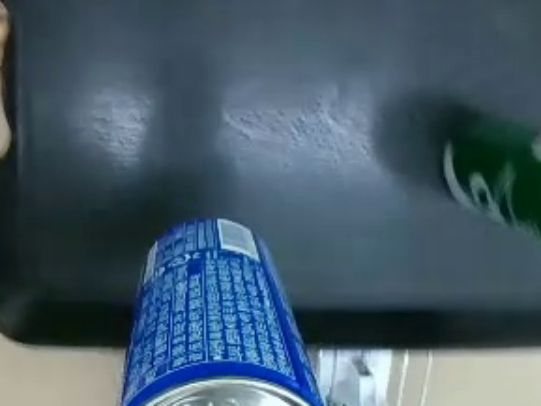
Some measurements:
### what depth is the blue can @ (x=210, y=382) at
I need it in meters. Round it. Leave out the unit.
0.13

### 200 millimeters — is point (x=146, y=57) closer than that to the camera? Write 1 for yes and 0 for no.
0

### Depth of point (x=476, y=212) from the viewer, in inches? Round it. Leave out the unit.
15

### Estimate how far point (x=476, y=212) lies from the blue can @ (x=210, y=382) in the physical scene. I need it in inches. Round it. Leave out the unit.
11

